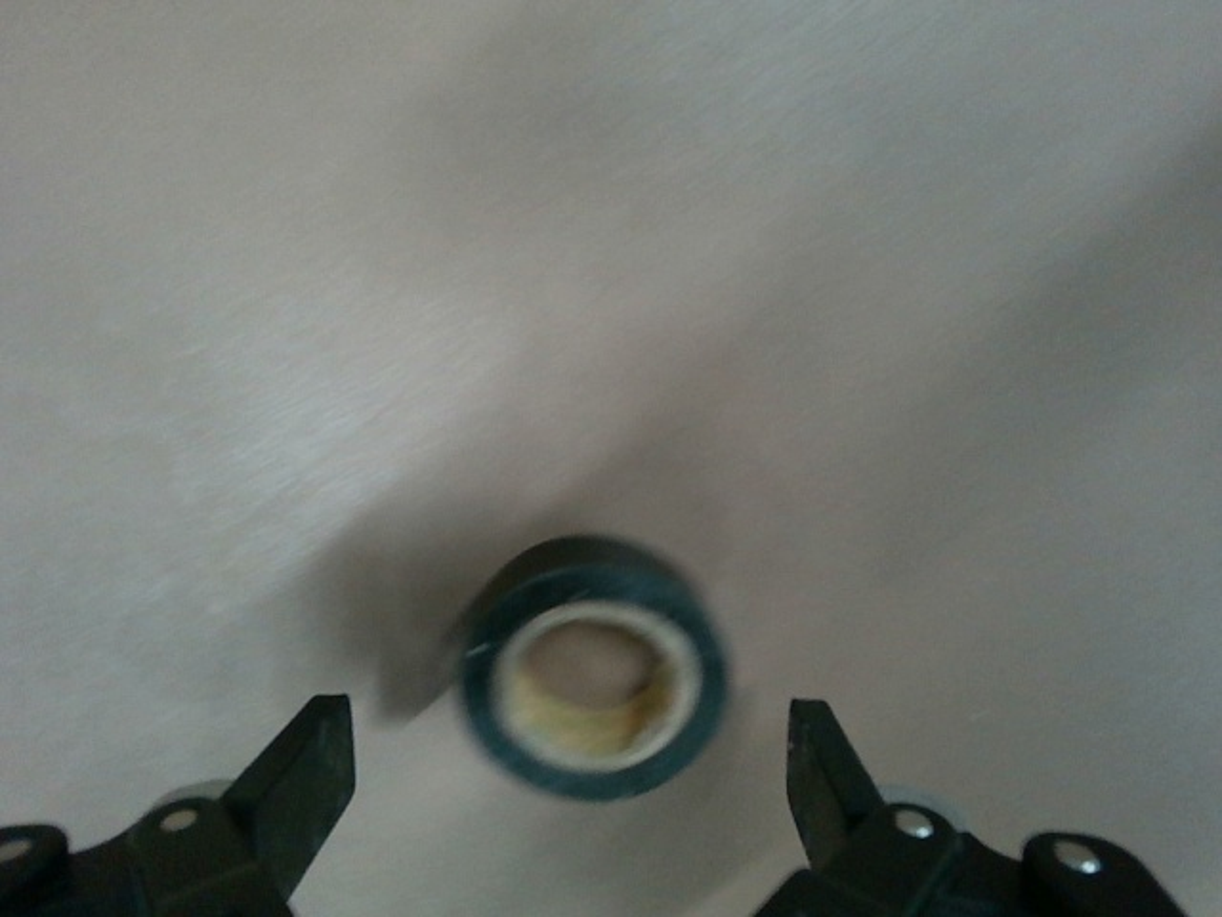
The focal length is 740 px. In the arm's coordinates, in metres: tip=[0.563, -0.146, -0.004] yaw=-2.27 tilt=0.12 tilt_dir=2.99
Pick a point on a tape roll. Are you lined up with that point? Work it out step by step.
Tape roll: pixel (594, 667)
Going straight down, the gripper lands at: (570, 746)
Error right in the picture ≈ 0.006 m
Error up in the picture ≈ 0.019 m
Picture right, in the arm's axes = (cos(yaw), sin(yaw)) = (cos(-2.27), sin(-2.27)) = (-0.644, -0.765)
Picture up, in the arm's axes = (-sin(yaw), cos(yaw)) = (0.765, -0.644)
Move = error right × picture right + error up × picture up = 0.006 × (-0.644, -0.765) + 0.019 × (0.765, -0.644) = (0.011, -0.017) m
Target = tip + move = (0.563, -0.146) + (0.011, -0.017) = (0.574, -0.163) m
Length of the move = √(0.011² + (-0.017)²) = 0.02025 m
Lined up (within 0.02 m)? 0.02025 ≥ 0.02, so no
